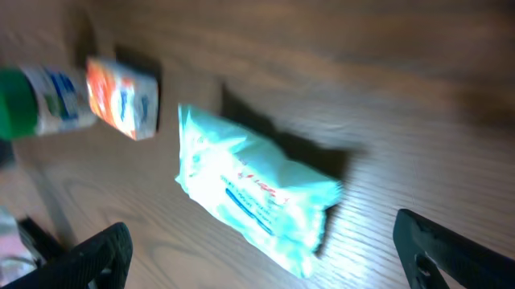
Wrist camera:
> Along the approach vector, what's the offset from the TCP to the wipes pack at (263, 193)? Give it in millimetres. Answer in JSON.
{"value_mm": 58}
